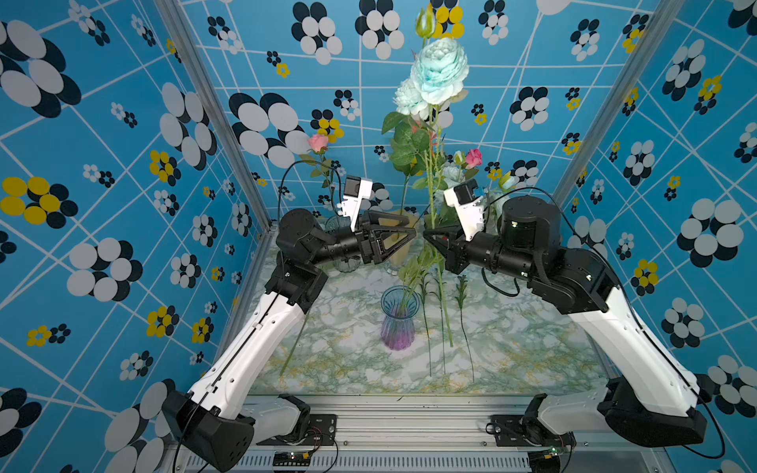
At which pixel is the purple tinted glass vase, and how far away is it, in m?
(399, 304), 0.779 m
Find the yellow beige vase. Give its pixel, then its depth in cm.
(400, 258), 96.0 cm
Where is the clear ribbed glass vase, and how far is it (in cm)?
(341, 223), 97.1 cm
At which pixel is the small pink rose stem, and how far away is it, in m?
(474, 157), 0.788 m
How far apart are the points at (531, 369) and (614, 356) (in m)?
0.508
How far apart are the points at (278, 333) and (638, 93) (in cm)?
107.9
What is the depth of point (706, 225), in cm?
62.9
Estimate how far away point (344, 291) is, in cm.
102.2
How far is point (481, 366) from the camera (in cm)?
86.1
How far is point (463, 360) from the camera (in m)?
0.873
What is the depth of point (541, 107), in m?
0.901
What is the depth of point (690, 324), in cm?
66.6
